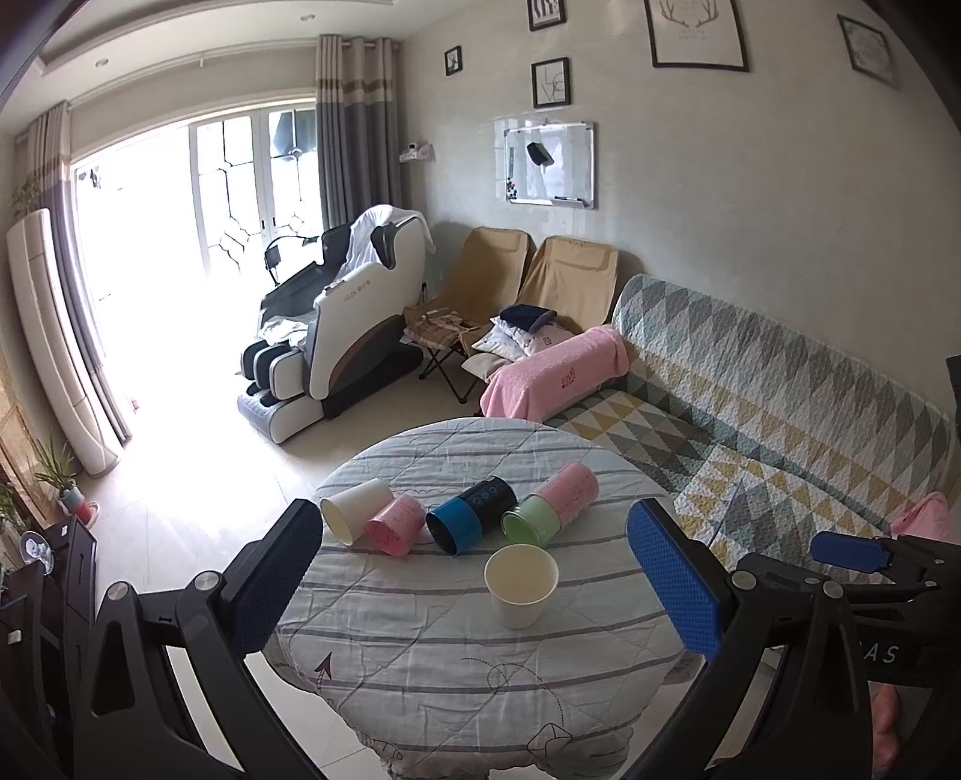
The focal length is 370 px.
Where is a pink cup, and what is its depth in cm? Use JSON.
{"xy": [398, 524], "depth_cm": 42.7}
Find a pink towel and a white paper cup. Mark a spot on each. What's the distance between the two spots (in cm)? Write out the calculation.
Pink towel: pixel (532, 388), depth ≈ 113.7 cm
White paper cup: pixel (518, 572), depth ≈ 35.3 cm
Difference across the image ≈ 24.8 cm
Depth difference = 113.7 − 35.3 = 78.4 cm
Total distance = √(difference across the image² + depth difference²) = √(24.8² + 78.4²) = 82.2 cm
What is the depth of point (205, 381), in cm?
238.6
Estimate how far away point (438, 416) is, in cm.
199.6
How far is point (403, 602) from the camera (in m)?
0.39
